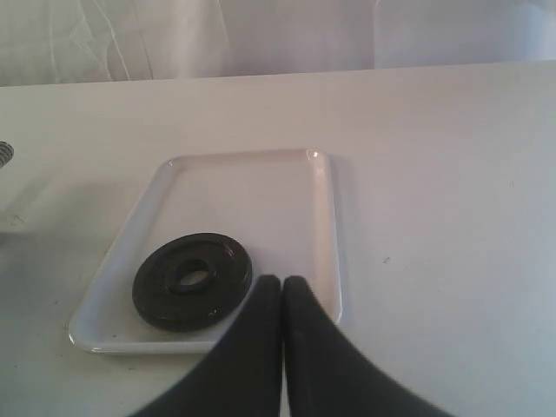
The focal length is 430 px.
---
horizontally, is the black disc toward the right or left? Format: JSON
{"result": "left"}
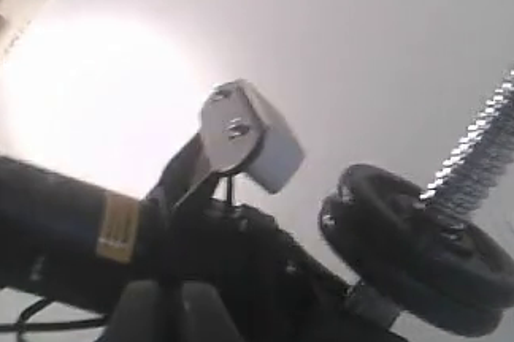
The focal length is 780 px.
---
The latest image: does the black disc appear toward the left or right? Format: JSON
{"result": "right"}
